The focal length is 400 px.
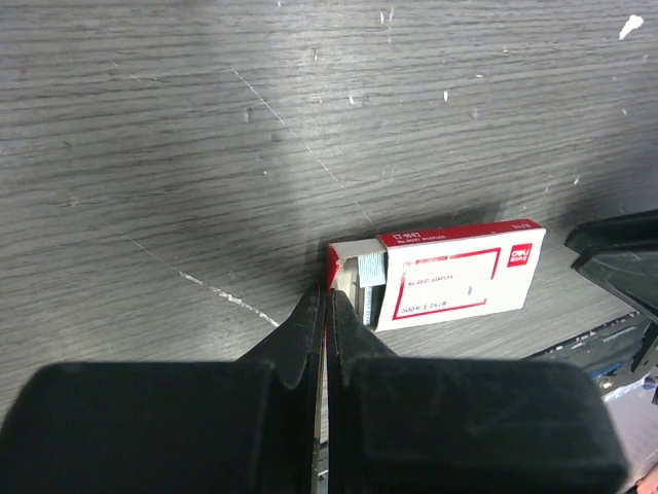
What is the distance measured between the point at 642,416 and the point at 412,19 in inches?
22.37

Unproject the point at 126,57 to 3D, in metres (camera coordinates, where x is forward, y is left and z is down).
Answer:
(0.090, 0.046, -0.043)

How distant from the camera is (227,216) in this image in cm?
12.1

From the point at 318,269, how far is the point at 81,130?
8.4 centimetres

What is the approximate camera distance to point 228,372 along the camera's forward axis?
0.109ft

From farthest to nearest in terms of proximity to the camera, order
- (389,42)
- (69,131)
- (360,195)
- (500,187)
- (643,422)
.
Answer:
(643,422) > (500,187) > (360,195) > (389,42) > (69,131)

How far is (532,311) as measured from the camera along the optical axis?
233 mm

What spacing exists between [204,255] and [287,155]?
0.131 ft

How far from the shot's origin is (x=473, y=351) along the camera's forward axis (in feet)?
0.749

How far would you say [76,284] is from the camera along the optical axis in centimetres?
11.2

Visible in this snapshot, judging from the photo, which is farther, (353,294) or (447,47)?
(353,294)

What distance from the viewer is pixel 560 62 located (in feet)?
0.471

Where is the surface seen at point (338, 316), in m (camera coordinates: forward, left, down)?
(0.110, -0.003, 0.018)

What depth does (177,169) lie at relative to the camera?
0.353ft

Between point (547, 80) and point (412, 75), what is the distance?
0.060 meters

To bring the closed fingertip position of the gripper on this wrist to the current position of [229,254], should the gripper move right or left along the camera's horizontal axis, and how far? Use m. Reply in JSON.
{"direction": "left", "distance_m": 0.029}

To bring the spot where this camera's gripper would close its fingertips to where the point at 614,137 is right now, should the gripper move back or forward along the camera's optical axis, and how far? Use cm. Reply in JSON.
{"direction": "forward", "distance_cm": 3.0}

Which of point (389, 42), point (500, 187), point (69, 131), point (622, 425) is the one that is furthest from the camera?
point (622, 425)

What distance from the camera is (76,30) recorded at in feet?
0.275

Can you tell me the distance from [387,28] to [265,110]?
4.1 centimetres

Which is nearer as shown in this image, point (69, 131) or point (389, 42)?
point (69, 131)

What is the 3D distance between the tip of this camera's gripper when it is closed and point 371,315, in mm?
20

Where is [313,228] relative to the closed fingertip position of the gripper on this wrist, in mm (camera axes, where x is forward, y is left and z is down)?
(-13, 3, -24)

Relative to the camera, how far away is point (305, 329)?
9.9 centimetres

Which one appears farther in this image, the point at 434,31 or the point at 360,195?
the point at 360,195

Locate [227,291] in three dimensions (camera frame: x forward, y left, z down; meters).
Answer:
(0.136, 0.034, 0.014)

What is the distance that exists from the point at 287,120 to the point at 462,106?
0.204ft
